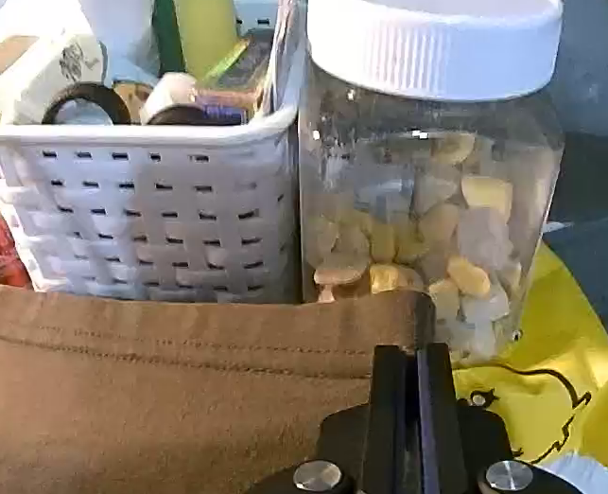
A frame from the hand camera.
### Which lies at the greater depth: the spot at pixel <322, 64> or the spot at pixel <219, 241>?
spot at pixel <219, 241>

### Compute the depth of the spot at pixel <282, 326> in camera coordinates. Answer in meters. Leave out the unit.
0.167

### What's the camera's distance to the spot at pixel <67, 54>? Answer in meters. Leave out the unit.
0.162

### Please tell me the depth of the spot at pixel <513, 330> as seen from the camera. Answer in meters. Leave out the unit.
0.172

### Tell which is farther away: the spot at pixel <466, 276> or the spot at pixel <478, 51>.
spot at pixel <466, 276>

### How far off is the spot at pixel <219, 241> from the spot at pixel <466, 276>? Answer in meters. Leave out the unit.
0.069

